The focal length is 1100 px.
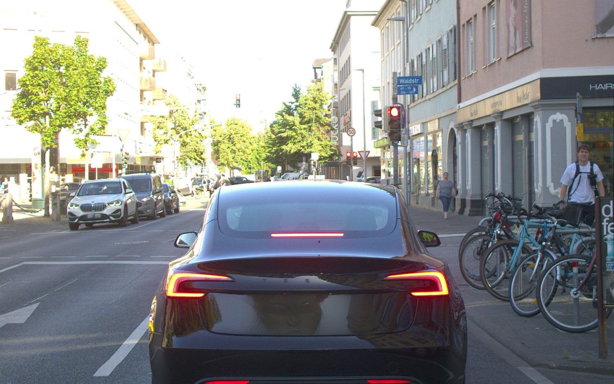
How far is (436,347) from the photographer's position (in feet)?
18.7

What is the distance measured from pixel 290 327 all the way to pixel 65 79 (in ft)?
130

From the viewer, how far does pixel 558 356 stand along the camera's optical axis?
8.99 meters

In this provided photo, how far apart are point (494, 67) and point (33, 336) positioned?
86.6 feet

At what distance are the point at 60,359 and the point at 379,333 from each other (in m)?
4.36

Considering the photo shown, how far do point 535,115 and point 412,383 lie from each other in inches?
993

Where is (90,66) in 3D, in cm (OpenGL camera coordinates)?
(-877, 496, -4480)

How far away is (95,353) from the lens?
9382mm

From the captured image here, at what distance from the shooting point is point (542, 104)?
1093 inches

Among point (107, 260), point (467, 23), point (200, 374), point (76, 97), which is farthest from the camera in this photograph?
point (76, 97)

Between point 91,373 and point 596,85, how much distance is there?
20.8 m

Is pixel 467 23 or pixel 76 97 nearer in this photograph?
pixel 467 23

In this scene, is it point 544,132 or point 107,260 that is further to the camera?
point 544,132

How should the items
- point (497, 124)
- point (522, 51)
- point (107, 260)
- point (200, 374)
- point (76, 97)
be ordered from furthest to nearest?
point (76, 97)
point (497, 124)
point (522, 51)
point (107, 260)
point (200, 374)

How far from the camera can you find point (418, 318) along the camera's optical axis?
18.1 ft

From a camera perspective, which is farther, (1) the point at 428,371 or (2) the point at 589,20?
(2) the point at 589,20

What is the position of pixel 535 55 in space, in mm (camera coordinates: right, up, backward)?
(6130, 3508, -29095)

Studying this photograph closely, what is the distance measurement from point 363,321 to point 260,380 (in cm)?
62

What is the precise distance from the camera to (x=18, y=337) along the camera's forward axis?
409 inches

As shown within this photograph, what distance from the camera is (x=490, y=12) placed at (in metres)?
35.4

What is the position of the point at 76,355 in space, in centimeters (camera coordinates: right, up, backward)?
(-194, -141, -932)

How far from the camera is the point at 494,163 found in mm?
37278

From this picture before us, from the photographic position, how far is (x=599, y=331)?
32.4 feet
